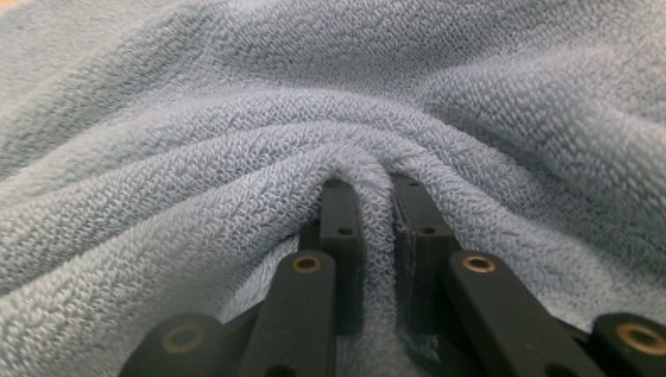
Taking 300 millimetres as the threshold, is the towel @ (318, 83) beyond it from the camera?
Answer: No.
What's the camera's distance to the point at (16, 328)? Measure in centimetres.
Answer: 9.0 centimetres.
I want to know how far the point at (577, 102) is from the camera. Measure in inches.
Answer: 4.2 inches.
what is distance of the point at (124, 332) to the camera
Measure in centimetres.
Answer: 9.6 centimetres.
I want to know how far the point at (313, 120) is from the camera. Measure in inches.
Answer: 5.3 inches.
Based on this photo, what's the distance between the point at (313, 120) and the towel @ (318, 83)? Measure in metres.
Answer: 0.028 metres.
